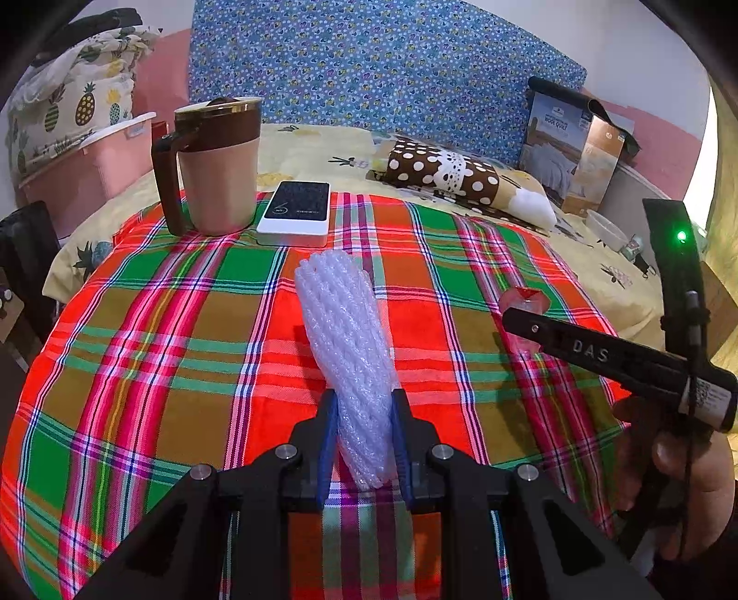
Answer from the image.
Quick one: depth of the spot at (242, 405)?
about 141 mm
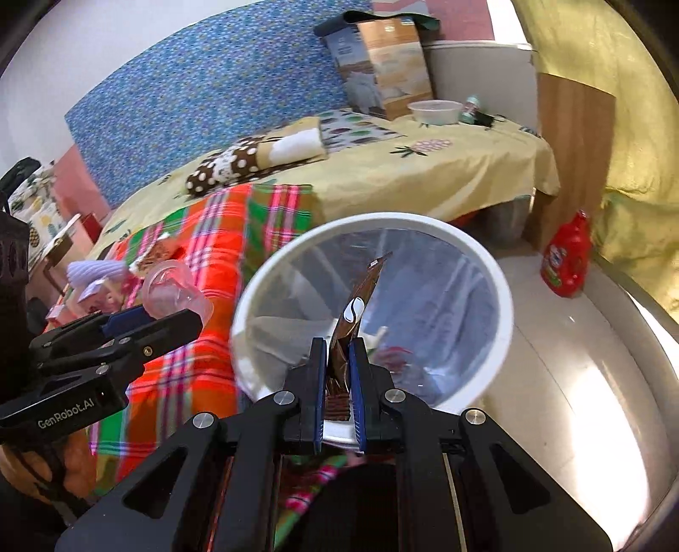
Quick one: depth of the spot at (147, 203)?
about 976 mm
